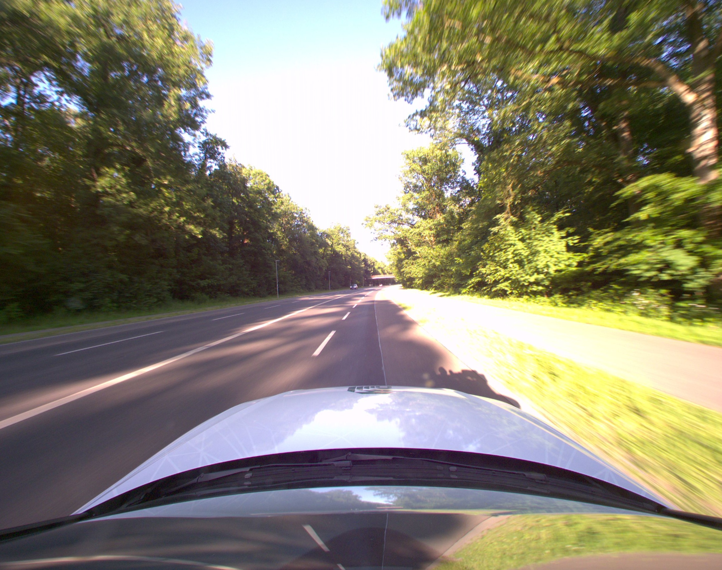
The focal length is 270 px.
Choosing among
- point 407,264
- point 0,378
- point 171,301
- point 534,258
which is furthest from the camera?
point 407,264

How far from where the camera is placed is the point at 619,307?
9.64m

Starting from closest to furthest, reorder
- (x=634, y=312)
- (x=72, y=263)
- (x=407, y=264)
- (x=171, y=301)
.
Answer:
(x=634, y=312) → (x=72, y=263) → (x=171, y=301) → (x=407, y=264)

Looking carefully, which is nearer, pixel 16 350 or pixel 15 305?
pixel 16 350

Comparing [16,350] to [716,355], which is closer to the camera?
[716,355]

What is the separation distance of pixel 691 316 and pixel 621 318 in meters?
1.47

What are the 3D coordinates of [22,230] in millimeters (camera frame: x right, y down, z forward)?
(-15339, -2342, 12052)

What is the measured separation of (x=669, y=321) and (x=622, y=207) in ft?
40.5

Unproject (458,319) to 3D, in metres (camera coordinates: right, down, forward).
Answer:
(3.67, 1.41, 10.78)

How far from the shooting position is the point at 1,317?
11.6 meters

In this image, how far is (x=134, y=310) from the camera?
17.9 meters

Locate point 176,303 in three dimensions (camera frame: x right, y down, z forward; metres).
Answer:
(-15.35, 1.61, 21.92)

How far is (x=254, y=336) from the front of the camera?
8272 mm

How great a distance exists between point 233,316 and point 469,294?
61.6 feet

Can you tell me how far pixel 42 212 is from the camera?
60.4 ft

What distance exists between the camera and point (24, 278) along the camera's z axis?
12618mm

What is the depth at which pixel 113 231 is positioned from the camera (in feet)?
58.0

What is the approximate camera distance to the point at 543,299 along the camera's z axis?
1439 cm

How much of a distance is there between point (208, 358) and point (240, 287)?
33.2 meters

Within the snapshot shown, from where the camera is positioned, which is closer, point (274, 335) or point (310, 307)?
point (274, 335)

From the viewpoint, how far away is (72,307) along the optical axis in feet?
47.1

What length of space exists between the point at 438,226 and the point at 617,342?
30792 millimetres

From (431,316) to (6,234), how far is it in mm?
18666
